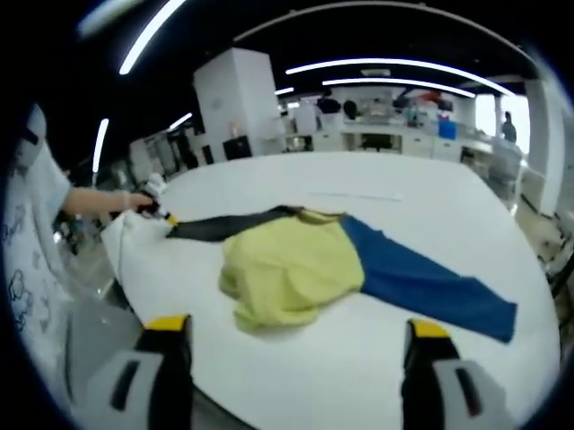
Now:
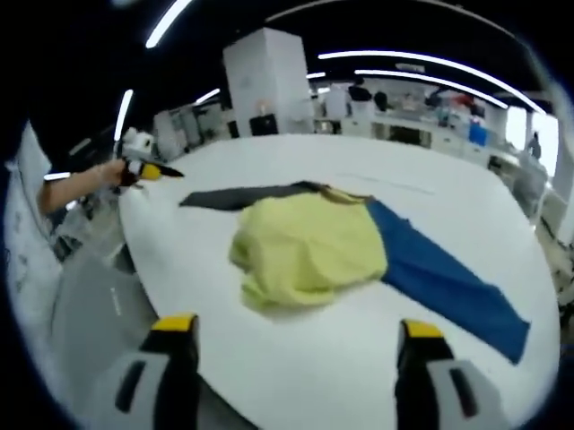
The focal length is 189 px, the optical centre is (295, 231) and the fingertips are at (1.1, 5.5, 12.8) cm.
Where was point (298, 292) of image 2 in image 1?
[285, 312]
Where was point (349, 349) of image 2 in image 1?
[338, 357]
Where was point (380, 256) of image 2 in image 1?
[357, 270]
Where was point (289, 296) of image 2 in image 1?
[277, 317]
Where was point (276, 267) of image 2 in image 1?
[262, 292]
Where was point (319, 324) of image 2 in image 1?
[307, 339]
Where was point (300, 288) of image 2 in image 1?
[286, 308]
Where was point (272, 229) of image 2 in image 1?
[255, 259]
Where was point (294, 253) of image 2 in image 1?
[277, 278]
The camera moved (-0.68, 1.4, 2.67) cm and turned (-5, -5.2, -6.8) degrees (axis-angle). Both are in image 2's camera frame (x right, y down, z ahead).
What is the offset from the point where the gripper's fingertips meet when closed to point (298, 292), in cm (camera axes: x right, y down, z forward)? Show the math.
Same point in image 1: (285, 312)
Lens distortion: small
Without the rotation = (285, 312) rotated by (5, 5.2, 6.8) degrees = (294, 292)
Shift in x = 294 - 298 = -4 px, too small to triangulate
Depth: about 22.3 cm
Right of the camera: about 0.4 cm
Down from the camera: about 7.4 cm
Offset = (right, down, depth) - fingertips = (0.4, 7.4, 22.3) - (1.1, 5.5, 12.8) = (-0.7, 1.9, 9.5) cm
Is that point where the fingertips would close? no
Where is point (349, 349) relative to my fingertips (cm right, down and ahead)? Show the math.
Same point in image 1: (338, 357)
Lens distortion: too large to triangulate
Depth: about 17.3 cm
Right of the camera: about 6.0 cm
Down from the camera: about 13.1 cm
Offset = (right, down, depth) - fingertips = (6.0, 13.1, 17.3) - (1.1, 5.5, 12.8) = (4.9, 7.6, 4.5) cm
Is that point where the fingertips would close? no
